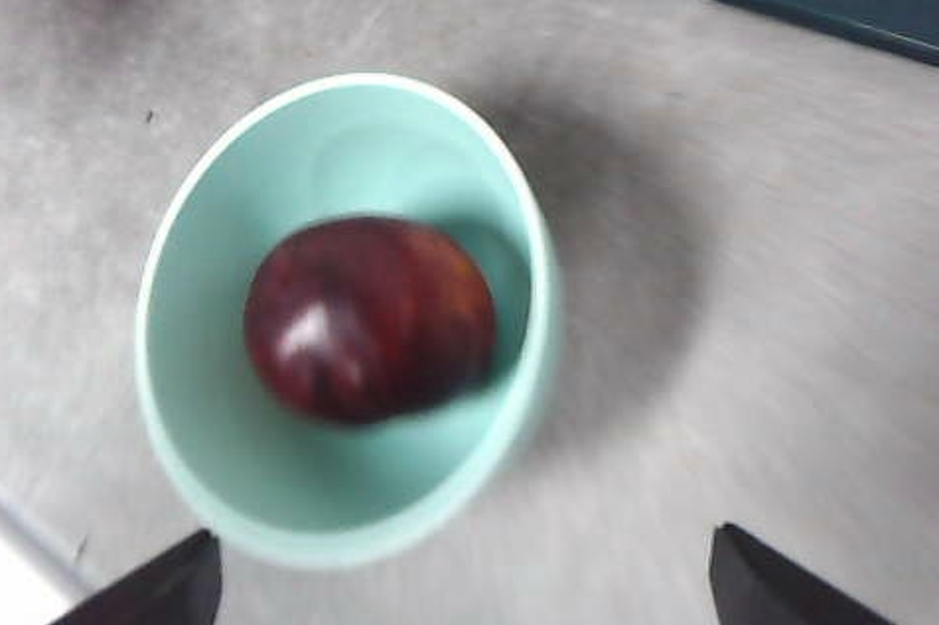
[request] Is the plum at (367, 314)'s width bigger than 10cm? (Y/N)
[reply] N
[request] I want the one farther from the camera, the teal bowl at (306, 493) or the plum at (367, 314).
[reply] The teal bowl is the more distant one.
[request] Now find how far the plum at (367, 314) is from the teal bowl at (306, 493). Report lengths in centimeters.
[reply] About 6.3cm, straight-line.
